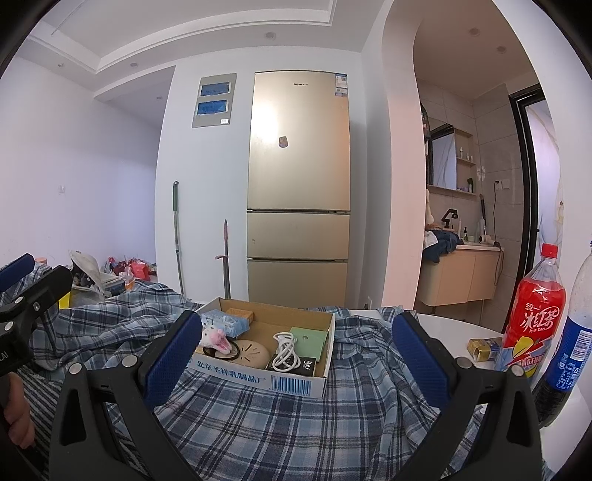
Give an estimate of the distance between the plaid shirt located at (259, 418) and point (446, 204).
Options: 0.58 m | 1.98 m | 1.07 m | 0.32 m
1.98 m
Judging from the image, how far is point (374, 367) from point (114, 212)?
Options: 5.15 m | 3.36 m
3.36 m
What's the 3D distance point (471, 369) to point (468, 258)?
Options: 3.49 m | 1.60 m
1.60 m
Give the depth of the plaid shirt located at (259, 418) relative to the camera.
Options: 0.06 m | 0.11 m | 0.38 m | 0.20 m
0.20 m
